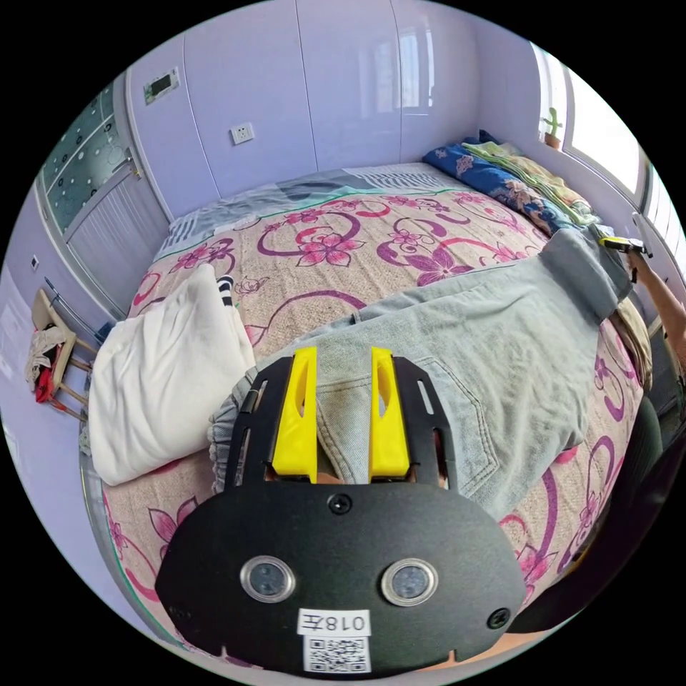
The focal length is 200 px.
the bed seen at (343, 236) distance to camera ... 484 mm
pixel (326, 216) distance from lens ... 570 mm
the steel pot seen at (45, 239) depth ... steel pot not visible
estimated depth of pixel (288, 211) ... 643 mm
